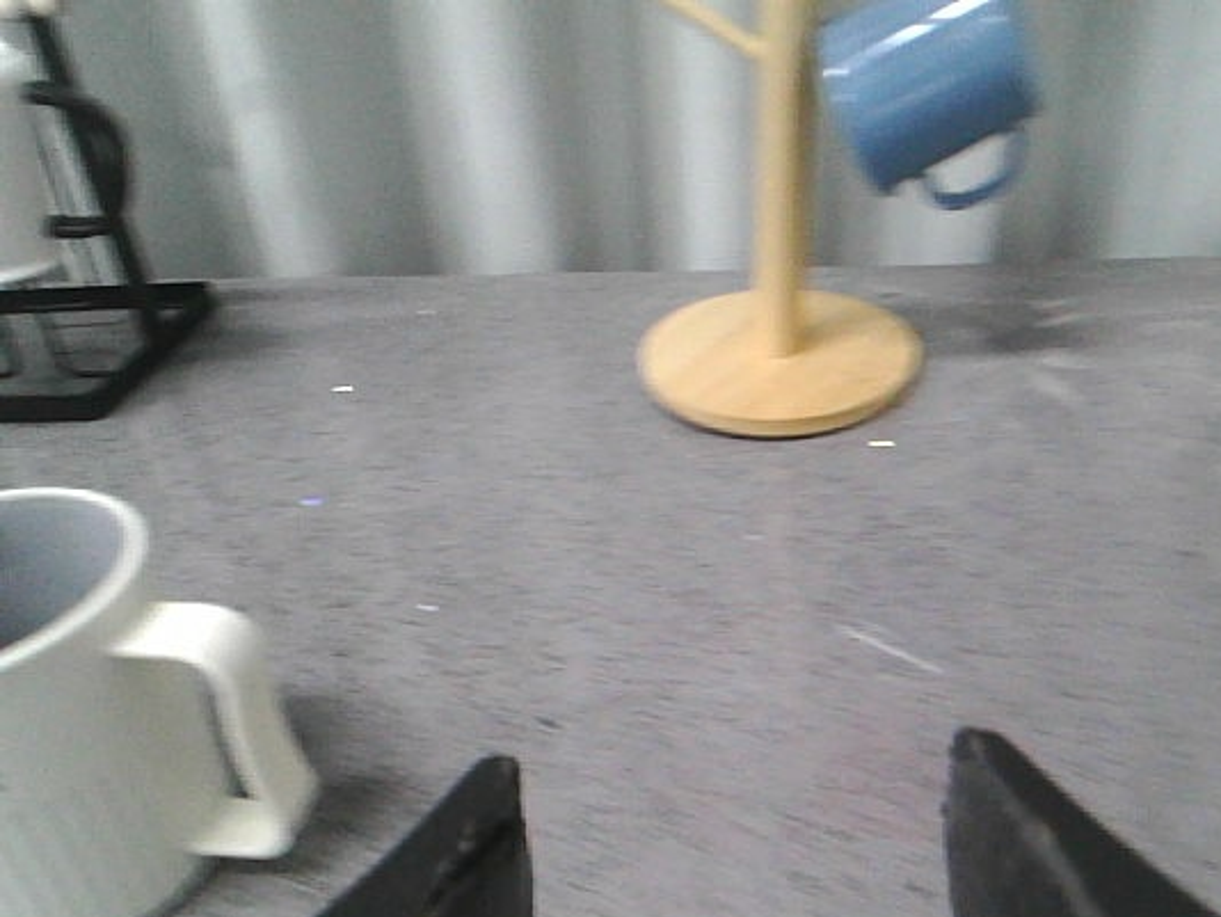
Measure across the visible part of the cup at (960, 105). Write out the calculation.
Real size ≈ 7.6 cm
Endpoints: (831, 105), (1036, 105)
Size in the image = 1036 - 831 = 205 px
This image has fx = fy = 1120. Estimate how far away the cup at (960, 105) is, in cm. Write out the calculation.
Distance from the camera = focal length · real size / size in the image = 1120 · 7.6 / 205 = 41.5 cm
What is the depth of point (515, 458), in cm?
47.8
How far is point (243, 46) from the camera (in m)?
0.587
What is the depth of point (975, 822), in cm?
10.4
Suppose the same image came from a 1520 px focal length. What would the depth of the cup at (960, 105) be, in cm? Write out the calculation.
Distance from the camera = focal length · real size / size in the image = 1520 · 7.6 / 205 = 56.4 cm
